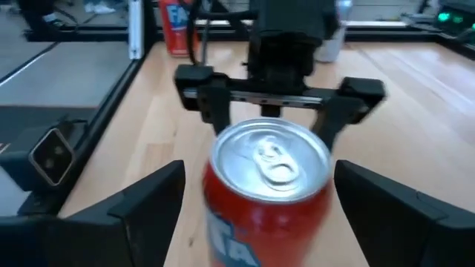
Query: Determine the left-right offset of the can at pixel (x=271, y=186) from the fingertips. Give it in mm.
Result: Right 3 millimetres
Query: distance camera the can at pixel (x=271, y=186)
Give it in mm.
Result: 94 millimetres
